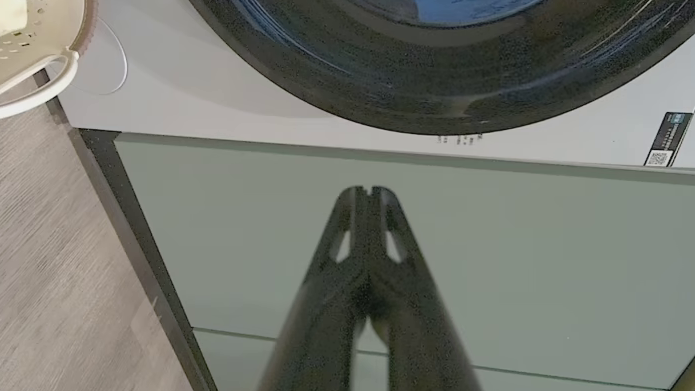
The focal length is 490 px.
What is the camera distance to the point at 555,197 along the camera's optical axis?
52.3 cm

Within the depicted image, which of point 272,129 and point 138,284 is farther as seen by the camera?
point 138,284

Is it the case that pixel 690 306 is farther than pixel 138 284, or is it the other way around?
pixel 138 284

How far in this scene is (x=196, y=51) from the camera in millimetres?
498

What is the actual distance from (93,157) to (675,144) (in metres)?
0.720

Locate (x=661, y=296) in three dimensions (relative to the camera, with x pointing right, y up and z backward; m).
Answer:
(0.380, -0.123, -0.592)

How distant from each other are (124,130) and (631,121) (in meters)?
0.562

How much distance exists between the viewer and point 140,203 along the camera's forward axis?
69.0 cm

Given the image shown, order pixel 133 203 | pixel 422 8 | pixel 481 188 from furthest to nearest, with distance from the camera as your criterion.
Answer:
1. pixel 133 203
2. pixel 481 188
3. pixel 422 8

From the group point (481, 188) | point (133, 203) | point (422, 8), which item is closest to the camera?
point (422, 8)

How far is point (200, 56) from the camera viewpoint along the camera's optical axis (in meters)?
0.500

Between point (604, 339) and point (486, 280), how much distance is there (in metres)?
0.194

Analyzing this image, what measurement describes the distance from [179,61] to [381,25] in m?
0.228

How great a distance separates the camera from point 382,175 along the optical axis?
1.822 ft

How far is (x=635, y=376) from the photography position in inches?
28.38

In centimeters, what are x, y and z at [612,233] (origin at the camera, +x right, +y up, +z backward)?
(29.4, -4.3, -53.9)

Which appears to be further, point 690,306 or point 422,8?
point 690,306

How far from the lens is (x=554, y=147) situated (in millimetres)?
479

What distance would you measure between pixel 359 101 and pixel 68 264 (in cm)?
49.2

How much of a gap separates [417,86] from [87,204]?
0.520 m

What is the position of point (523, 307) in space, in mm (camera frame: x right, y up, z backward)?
(233, -148, -663)

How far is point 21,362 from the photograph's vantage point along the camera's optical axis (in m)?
0.634

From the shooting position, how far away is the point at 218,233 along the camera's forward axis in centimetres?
69.4
